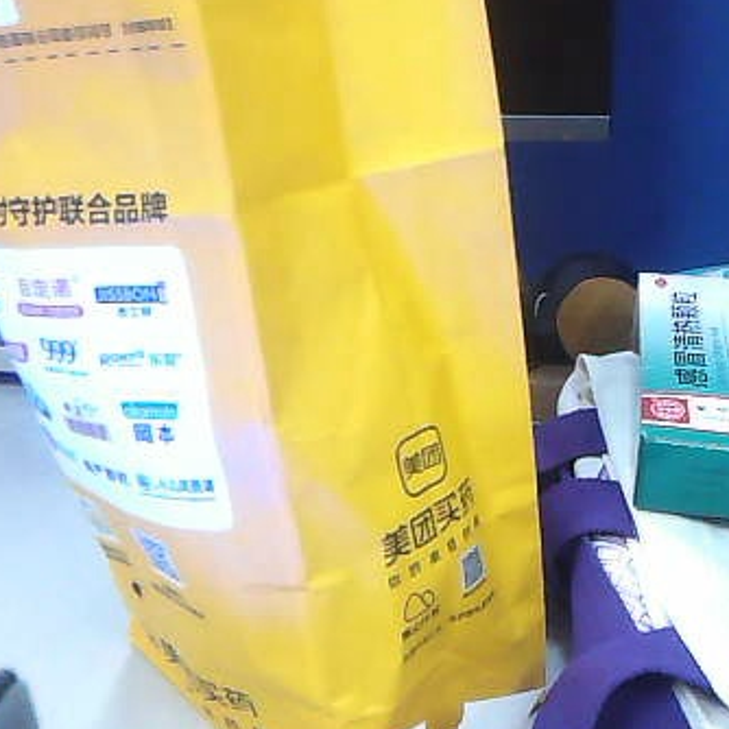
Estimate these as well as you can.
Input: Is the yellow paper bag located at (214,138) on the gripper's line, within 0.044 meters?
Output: No.
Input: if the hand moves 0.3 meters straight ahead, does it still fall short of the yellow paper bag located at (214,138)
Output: No.
